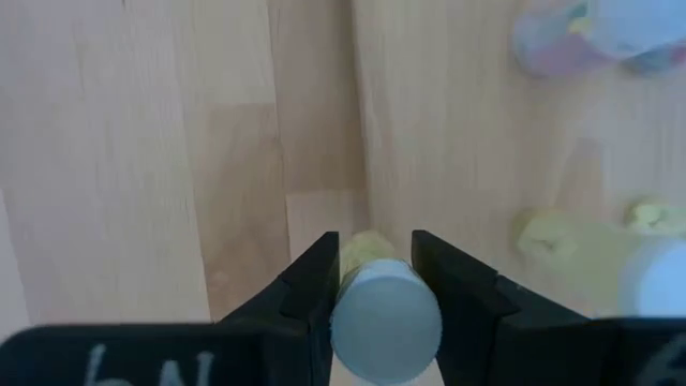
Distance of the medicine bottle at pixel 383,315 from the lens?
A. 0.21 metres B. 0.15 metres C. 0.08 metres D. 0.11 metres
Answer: C.
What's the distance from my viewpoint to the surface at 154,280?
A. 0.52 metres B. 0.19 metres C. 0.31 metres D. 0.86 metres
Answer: B.
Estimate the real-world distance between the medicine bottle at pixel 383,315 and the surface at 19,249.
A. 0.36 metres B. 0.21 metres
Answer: B.
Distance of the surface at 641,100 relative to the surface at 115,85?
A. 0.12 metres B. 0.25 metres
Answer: B.
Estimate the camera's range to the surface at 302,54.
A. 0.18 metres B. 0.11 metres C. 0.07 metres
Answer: A.
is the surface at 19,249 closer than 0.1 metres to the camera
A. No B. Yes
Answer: A.
